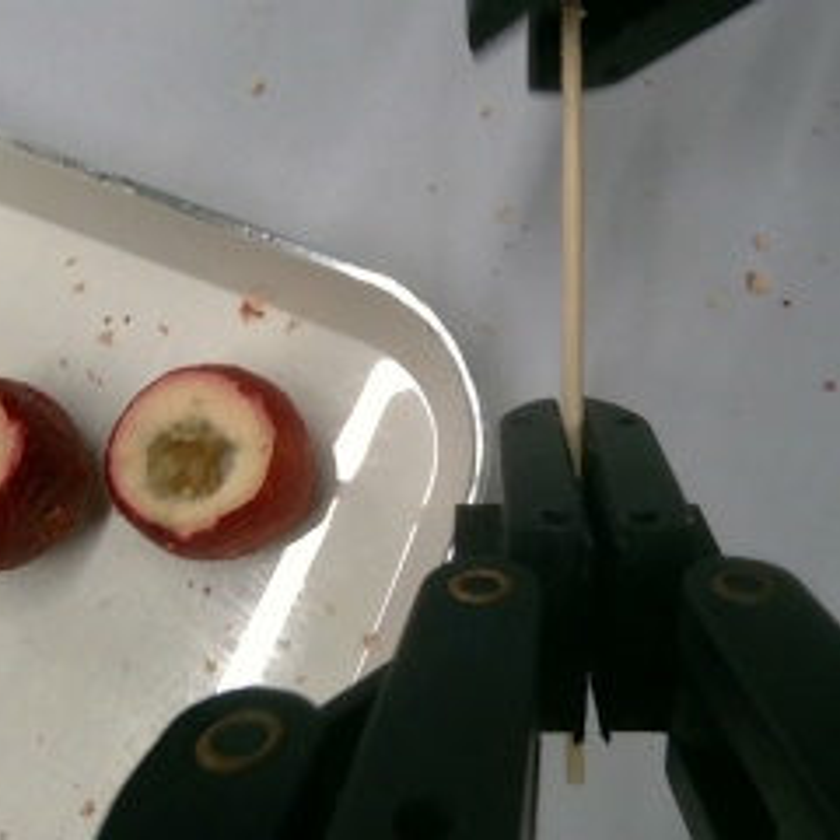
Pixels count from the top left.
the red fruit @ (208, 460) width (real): 3.0 cm
